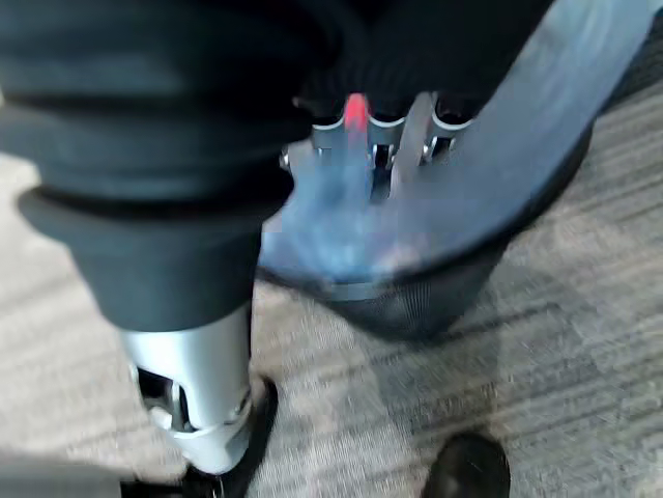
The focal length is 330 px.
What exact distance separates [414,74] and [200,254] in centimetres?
5.8

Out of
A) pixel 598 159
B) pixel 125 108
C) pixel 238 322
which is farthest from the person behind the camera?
pixel 598 159

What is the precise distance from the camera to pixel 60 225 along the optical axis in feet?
0.198

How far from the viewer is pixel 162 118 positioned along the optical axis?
0.052m

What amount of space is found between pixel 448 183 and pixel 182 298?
149mm

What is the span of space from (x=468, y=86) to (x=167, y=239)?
6.8cm

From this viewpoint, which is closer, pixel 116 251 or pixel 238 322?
pixel 116 251

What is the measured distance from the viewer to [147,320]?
84 millimetres

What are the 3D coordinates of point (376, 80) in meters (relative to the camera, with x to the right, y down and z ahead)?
(0.013, -0.039, 0.070)

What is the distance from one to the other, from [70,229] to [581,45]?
22.0 cm

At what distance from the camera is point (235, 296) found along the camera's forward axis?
0.095 meters

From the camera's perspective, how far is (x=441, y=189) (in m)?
0.176

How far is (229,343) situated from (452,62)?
9.3cm

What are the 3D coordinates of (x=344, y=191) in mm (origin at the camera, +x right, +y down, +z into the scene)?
(15, -41, 181)

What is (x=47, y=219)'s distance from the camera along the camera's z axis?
0.199ft

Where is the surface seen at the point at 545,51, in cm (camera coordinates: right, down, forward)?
(11.2, -10.4, 15.9)

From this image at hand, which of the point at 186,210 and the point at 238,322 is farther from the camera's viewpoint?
the point at 238,322

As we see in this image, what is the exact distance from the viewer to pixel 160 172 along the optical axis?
0.057 meters

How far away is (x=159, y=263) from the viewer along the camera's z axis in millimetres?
69

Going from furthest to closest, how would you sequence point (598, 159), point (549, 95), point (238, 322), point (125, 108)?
point (598, 159), point (549, 95), point (238, 322), point (125, 108)

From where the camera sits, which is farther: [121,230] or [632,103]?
[632,103]

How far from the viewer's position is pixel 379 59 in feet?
0.213

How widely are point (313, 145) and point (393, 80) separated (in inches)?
4.09
